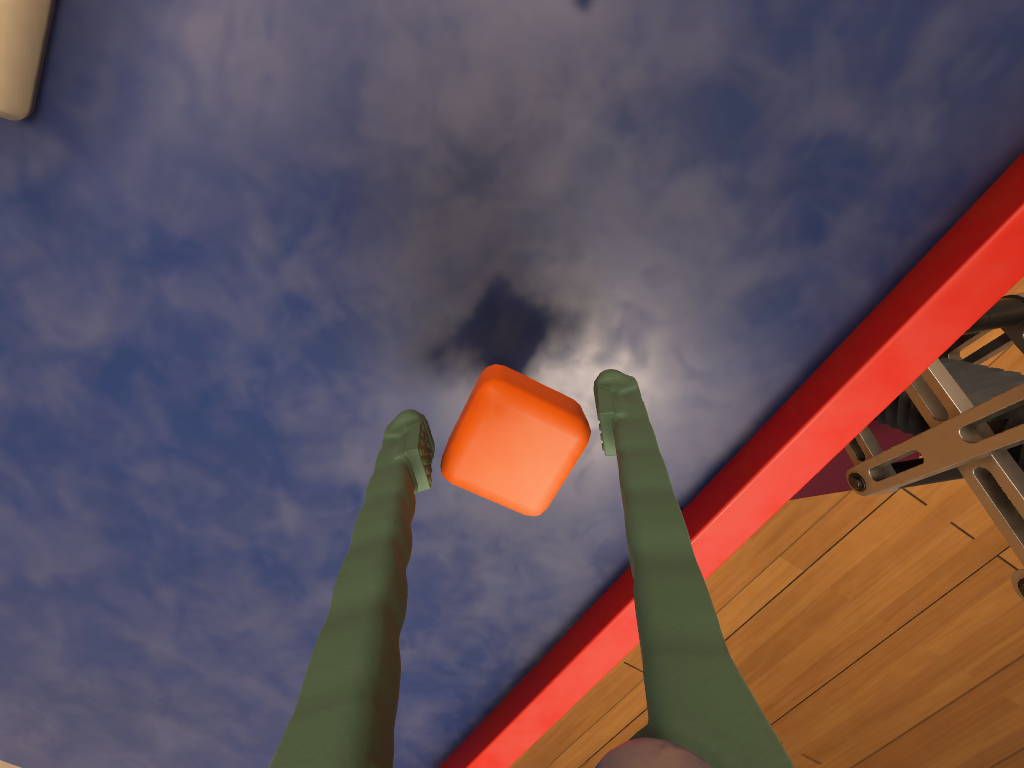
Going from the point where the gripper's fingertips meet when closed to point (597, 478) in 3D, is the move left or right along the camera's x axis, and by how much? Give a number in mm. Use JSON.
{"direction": "right", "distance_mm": 59}

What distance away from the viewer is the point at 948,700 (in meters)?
1.455

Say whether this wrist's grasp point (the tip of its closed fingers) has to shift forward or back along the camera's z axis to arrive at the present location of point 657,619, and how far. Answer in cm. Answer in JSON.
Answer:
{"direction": "back", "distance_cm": 11.4}

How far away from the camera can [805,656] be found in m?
1.396

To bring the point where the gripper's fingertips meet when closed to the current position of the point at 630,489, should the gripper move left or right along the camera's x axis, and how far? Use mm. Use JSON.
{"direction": "right", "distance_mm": 30}

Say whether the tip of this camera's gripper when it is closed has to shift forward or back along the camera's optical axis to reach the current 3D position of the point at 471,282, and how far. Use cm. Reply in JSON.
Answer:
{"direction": "forward", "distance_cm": 4.0}

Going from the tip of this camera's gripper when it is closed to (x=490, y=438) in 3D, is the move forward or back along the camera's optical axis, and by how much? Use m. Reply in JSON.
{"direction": "back", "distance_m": 0.033}

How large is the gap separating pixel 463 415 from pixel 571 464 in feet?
0.154

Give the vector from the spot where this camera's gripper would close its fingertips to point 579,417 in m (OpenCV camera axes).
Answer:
(0.027, -0.001, -0.029)

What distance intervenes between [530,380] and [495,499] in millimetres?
51

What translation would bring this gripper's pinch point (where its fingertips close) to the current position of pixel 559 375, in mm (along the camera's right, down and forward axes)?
(30, -20, 57)

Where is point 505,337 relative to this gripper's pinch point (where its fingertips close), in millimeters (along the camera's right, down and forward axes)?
(-4, -43, 50)

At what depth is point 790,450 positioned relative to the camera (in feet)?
0.705

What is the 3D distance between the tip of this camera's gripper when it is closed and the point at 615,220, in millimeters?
122

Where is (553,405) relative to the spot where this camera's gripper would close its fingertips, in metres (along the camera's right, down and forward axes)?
(0.016, -0.006, -0.030)

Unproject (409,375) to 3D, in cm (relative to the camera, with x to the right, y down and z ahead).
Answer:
(-6.4, -0.5, 23.1)

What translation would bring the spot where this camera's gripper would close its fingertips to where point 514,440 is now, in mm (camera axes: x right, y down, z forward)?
(1, 7, -33)

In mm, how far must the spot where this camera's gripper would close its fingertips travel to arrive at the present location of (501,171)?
130

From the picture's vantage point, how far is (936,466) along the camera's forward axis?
0.517 metres

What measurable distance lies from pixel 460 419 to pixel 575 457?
4.8 centimetres
